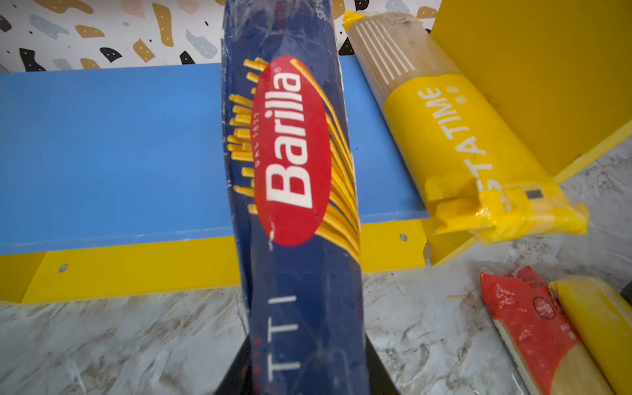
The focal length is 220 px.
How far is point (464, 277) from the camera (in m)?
0.271
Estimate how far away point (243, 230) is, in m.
0.073
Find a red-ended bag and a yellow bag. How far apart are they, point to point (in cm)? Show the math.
Red-ended bag: at (558, 369), depth ~ 19.8 cm
Yellow bag: at (488, 191), depth ~ 12.2 cm
Gap across the image ~ 19.0 cm
Depth gap = 19.8 - 12.2 = 7.6 cm
Straight-line distance = sqrt(gap across the image**2 + depth gap**2) = sqrt(19.0**2 + 7.6**2) = 20.5 cm
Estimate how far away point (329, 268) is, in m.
0.064
